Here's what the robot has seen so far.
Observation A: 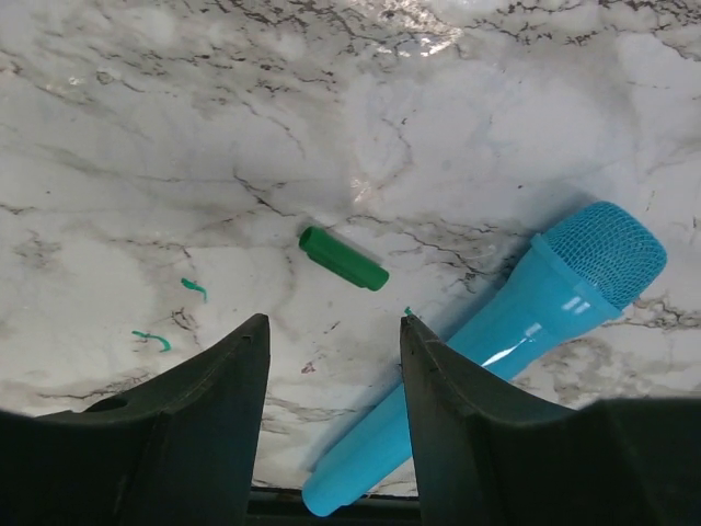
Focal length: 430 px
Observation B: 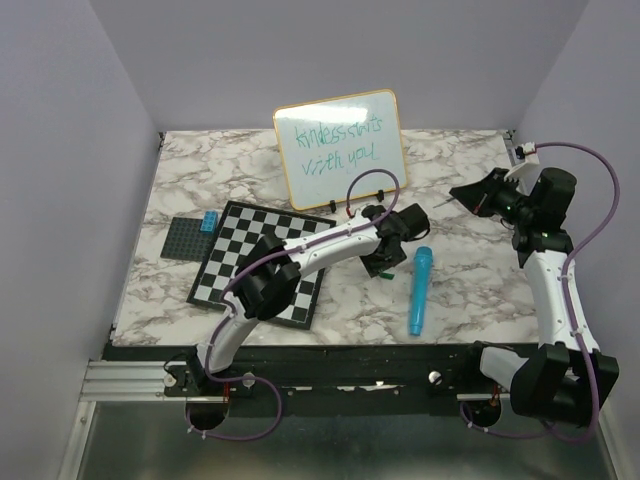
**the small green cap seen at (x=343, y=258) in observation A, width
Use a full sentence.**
To grasp the small green cap seen at (x=343, y=258) in observation A, the gripper must open about 1.3 cm.

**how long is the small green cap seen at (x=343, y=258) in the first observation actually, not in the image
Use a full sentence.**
Measured along its longest side, the small green cap seen at (x=343, y=258) in the first observation is about 4.3 cm.

